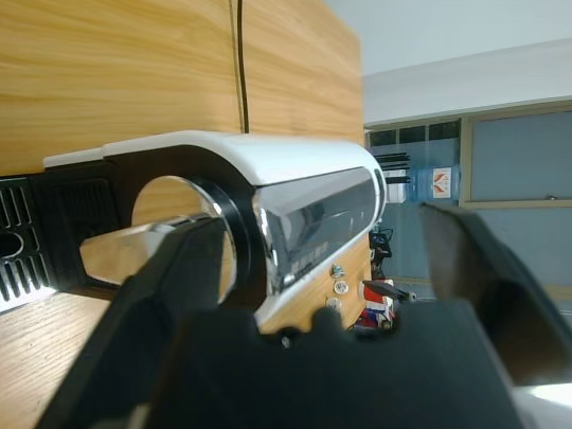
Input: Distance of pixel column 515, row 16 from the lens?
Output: About 126.1 cm.
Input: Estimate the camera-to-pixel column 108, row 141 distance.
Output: About 30.1 cm.
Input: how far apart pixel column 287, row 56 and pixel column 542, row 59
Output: About 119.8 cm.
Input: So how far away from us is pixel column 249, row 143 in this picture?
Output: About 15.9 cm.
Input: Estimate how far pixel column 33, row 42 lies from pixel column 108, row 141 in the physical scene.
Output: About 8.4 cm.
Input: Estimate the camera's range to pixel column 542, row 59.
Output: About 117.2 cm.
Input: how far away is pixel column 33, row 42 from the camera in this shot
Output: About 25.2 cm.
